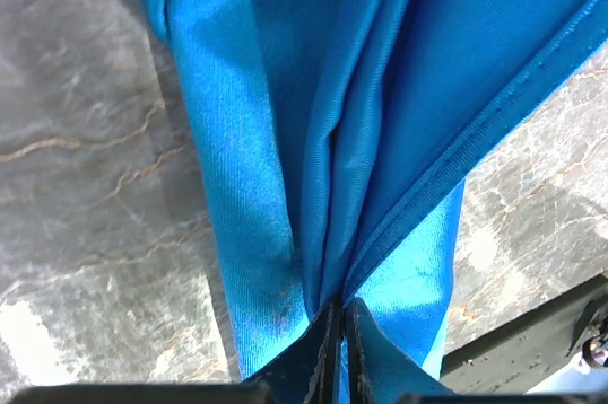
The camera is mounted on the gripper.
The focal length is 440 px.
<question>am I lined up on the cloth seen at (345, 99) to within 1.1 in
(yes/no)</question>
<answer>no</answer>
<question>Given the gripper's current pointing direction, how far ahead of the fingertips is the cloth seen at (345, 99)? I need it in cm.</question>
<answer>1.7</answer>
